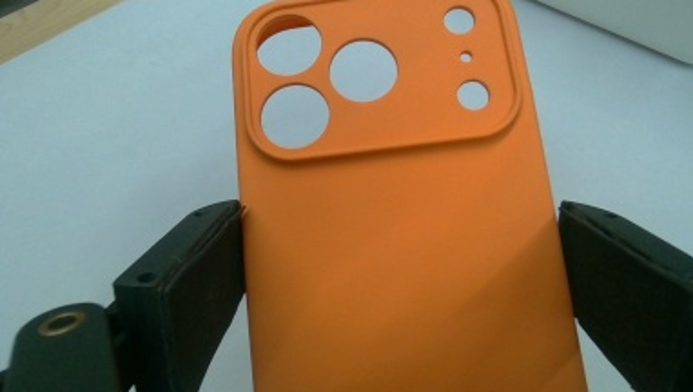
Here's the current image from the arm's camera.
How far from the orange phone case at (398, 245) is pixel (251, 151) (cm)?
3.9 cm
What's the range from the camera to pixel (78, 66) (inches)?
11.3 in
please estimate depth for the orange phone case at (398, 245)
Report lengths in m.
0.083 m
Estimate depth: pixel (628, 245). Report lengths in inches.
2.6 in
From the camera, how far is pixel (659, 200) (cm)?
21.4 cm
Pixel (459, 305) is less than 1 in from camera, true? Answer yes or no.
no
